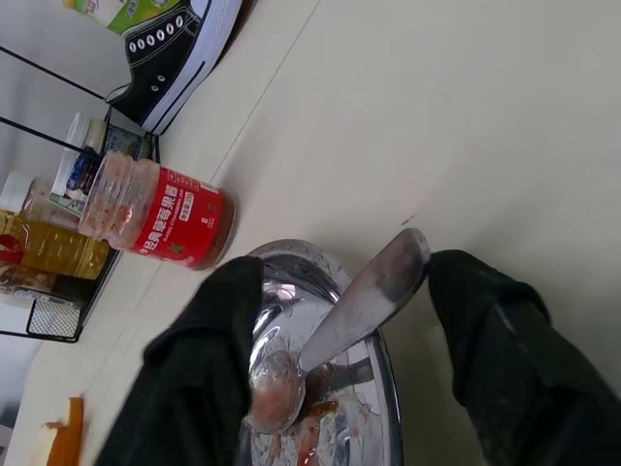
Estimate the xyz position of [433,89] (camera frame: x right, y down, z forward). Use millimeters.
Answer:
(48, -55, 145)

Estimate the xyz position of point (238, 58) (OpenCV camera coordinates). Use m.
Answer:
(-0.065, -0.166, 0.360)

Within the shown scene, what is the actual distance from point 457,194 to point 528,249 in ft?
0.097

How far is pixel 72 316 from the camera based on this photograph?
1.881 ft

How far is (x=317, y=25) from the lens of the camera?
24.6cm

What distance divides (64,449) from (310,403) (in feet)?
1.121

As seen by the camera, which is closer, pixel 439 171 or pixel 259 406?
pixel 439 171

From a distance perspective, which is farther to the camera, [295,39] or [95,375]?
[95,375]

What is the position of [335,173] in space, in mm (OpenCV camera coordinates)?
(13, -28, 177)

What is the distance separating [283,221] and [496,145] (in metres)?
0.111

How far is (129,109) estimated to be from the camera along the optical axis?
1.632 feet

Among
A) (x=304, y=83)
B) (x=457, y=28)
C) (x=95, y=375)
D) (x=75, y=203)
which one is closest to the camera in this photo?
(x=457, y=28)

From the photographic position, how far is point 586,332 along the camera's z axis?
0.271 ft

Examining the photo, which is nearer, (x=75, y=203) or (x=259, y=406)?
(x=259, y=406)

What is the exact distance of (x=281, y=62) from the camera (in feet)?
0.891

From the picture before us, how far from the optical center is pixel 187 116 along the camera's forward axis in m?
0.442

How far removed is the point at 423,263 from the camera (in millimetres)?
82

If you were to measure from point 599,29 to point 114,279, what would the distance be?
51.1 cm

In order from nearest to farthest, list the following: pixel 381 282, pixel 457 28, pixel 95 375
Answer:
pixel 381 282 → pixel 457 28 → pixel 95 375

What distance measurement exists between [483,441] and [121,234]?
20.0 cm

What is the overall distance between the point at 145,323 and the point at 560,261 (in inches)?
12.56

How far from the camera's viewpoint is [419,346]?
0.367 ft

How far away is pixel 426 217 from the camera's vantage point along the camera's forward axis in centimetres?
12.6
